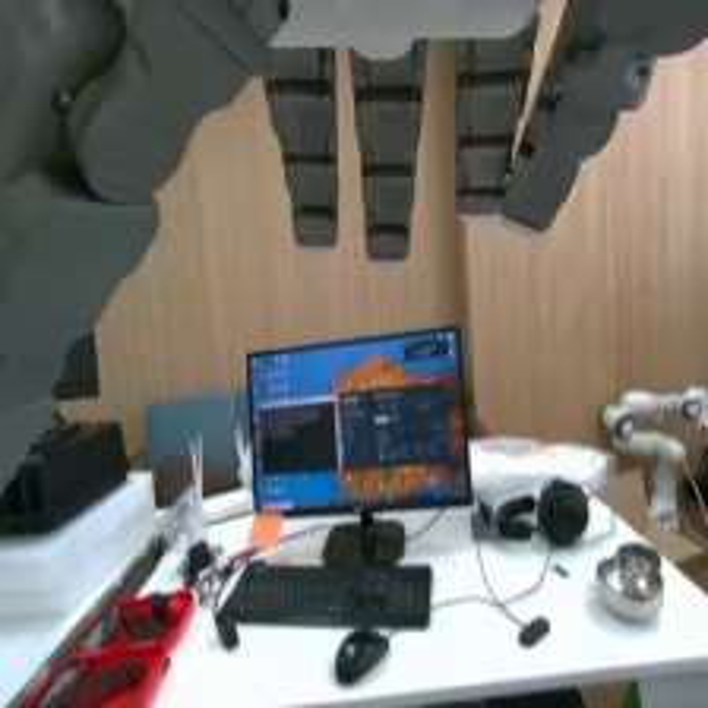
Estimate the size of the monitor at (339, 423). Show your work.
Physical size ≈ 52.9 cm
Edges: (252, 430), (463, 415)
Size in the image = √((463 - 252)² + (430 - 415)²) = 212 px
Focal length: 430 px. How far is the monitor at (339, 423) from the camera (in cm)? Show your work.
Distance from the camera = focal length × physical size / size in the image = 430 × 52.9 / 212 = 107.3 cm
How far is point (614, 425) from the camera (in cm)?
233.8
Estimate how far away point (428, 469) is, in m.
1.04
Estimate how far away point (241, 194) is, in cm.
274.8
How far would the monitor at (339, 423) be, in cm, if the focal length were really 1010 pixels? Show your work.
Distance from the camera = focal length × physical size / size in the image = 1010 × 52.9 / 212 = 252.0 cm
